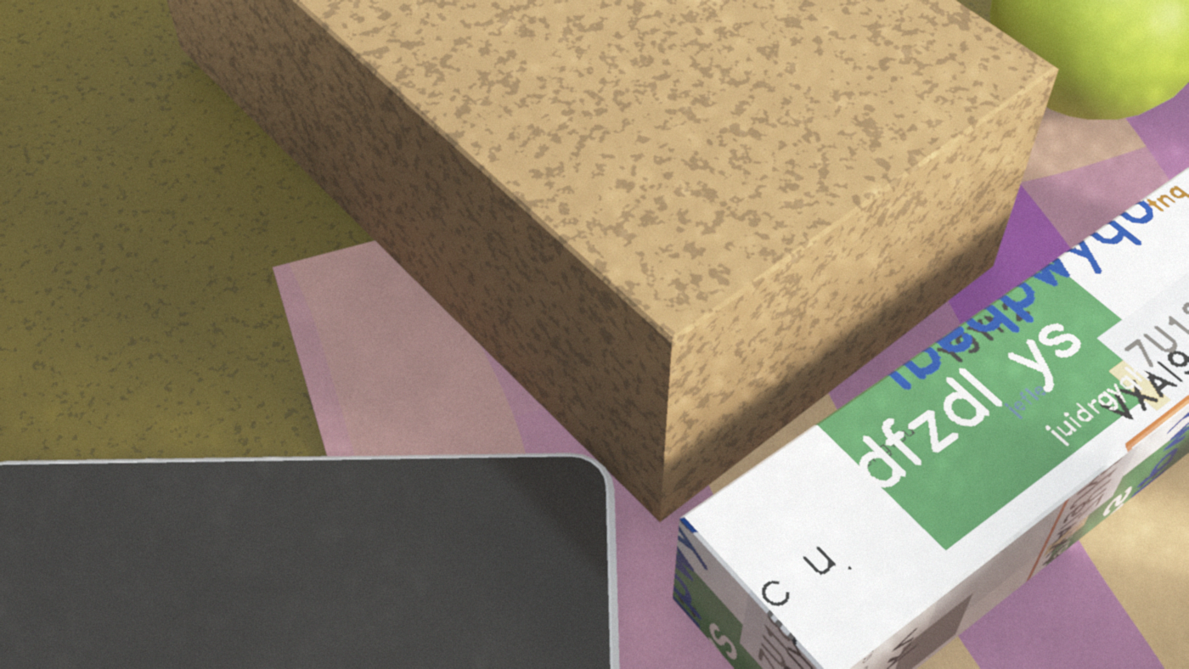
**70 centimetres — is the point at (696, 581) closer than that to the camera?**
Yes.

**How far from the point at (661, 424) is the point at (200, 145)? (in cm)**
About 18.6 centimetres.

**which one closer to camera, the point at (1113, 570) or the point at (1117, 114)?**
The point at (1113, 570).

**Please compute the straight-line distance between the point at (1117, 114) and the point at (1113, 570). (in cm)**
About 13.7 centimetres.

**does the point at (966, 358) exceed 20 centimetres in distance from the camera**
Yes.

